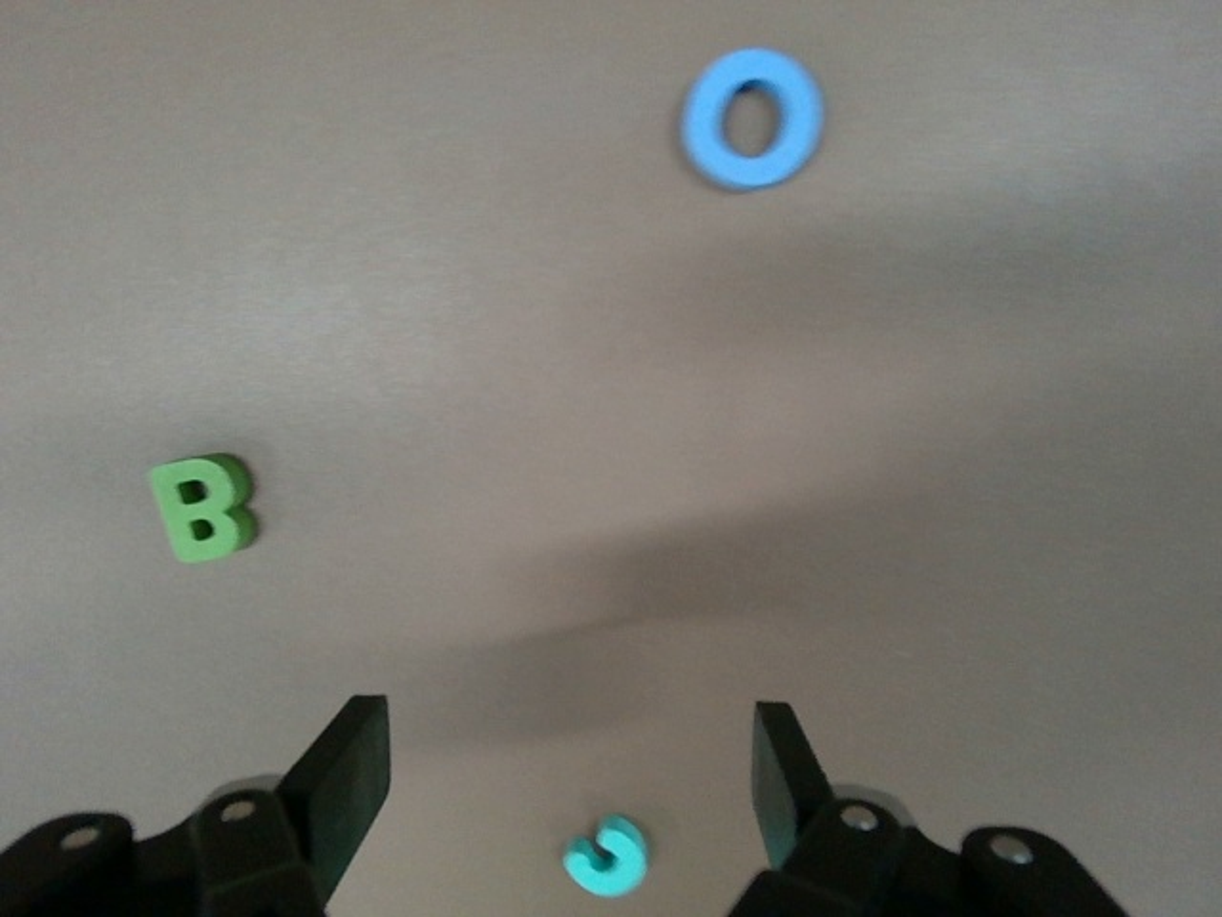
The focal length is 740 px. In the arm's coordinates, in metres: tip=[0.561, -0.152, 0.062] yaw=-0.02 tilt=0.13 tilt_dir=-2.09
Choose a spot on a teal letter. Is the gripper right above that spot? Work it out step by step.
Teal letter: pixel (608, 858)
Spot straight below the gripper: (597, 622)
Error right in the image ≈ 0.002 m
Error up in the image ≈ -0.085 m
Image right, in the arm's axes = (cos(yaw), sin(yaw)) = (cos(-0.02), sin(-0.02)) = (1.000, -0.020)
Image up, in the arm's axes = (-sin(yaw), cos(yaw)) = (0.020, 1.000)
Move = error right × image right + error up × image up = 0.002 × (1.000, -0.020) + (-0.085) × (0.020, 1.000) = (0.000, -0.085) m
Goal = tip + move = (0.561, -0.152) + (0.000, -0.085) = (0.561, -0.237) m
Length of the move = √(0.000² + (-0.085)²) = 0.085 m
Lined up (within 0.02 m)? 0.085 ≥ 0.02, so no
